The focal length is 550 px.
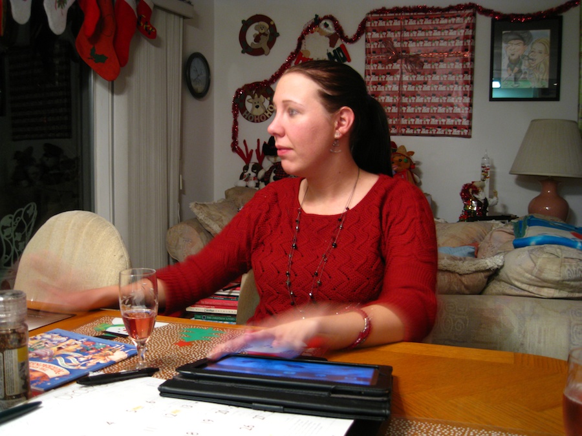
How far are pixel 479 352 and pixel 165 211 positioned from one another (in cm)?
286

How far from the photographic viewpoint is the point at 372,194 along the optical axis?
140 cm

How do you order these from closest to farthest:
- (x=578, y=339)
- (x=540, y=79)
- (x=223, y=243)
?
(x=223, y=243), (x=578, y=339), (x=540, y=79)

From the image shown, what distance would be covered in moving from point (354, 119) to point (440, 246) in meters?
1.78

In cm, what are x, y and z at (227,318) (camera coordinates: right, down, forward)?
(-34, 54, 296)

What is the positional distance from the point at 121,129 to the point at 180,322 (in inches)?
90.6

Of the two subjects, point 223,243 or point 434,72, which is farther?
point 434,72

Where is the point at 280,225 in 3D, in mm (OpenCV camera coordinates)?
(-26, 20, 1438)

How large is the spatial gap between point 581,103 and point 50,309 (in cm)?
353

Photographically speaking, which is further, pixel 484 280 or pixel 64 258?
pixel 484 280

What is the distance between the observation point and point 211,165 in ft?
14.4

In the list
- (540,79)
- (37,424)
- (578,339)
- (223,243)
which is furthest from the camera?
(540,79)

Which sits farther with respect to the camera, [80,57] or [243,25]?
[243,25]

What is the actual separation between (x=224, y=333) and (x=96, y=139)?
2.40 metres

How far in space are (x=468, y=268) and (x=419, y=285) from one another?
1.05 m

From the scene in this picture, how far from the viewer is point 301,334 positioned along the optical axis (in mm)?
835

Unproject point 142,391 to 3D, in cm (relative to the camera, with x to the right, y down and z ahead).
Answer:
(-19, 23, 73)

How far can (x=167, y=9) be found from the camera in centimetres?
346

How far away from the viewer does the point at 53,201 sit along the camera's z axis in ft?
9.52

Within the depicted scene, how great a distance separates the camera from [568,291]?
6.53ft

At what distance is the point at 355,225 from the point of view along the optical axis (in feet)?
4.45

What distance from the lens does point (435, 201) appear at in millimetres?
4004

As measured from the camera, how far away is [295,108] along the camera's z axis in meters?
1.35
